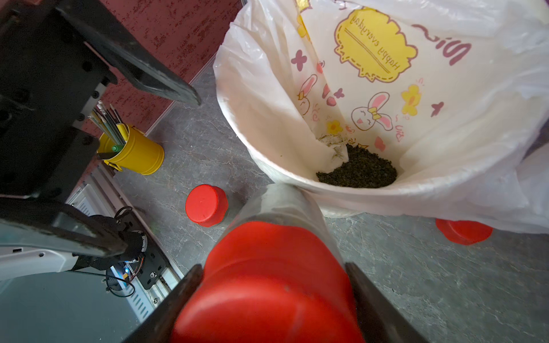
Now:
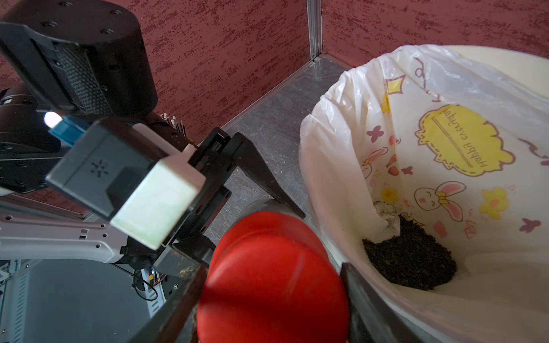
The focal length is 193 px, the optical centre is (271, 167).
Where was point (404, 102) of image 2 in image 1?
[316, 17]
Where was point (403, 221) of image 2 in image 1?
[350, 148]
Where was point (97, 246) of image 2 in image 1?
[40, 255]
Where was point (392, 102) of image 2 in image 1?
[305, 21]
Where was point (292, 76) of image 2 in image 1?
hidden
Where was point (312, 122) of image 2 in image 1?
[224, 52]
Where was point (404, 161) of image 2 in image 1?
[334, 84]
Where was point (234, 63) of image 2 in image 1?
[159, 31]
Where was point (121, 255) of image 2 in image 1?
[75, 257]
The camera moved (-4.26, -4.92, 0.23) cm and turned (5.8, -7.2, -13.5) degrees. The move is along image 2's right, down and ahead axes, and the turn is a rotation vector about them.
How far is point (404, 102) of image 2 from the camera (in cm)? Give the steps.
Match in image 1: (316, 17)
Lens distortion: small, but non-square pixels can throw off triangulation
Depth by eye ≈ 23.3 cm
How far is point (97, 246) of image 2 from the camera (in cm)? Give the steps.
Match in image 1: (40, 255)
Lens distortion: small, but non-square pixels can throw off triangulation
Depth by eye ≈ 33.8 cm
